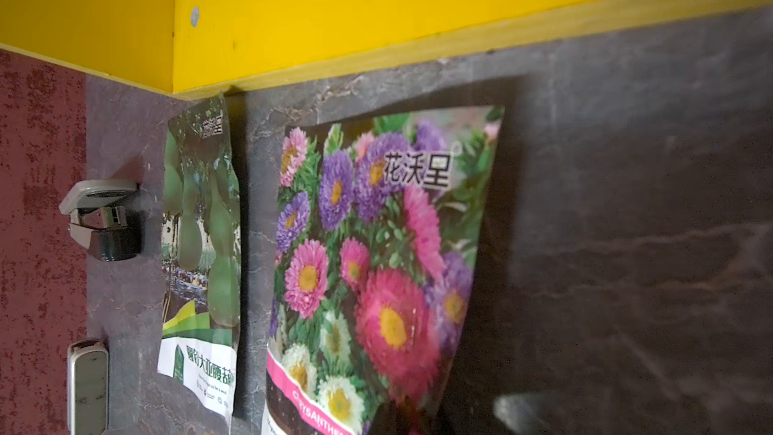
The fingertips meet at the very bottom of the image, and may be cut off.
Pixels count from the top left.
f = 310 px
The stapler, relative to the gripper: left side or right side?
left
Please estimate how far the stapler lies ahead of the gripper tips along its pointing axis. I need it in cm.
17
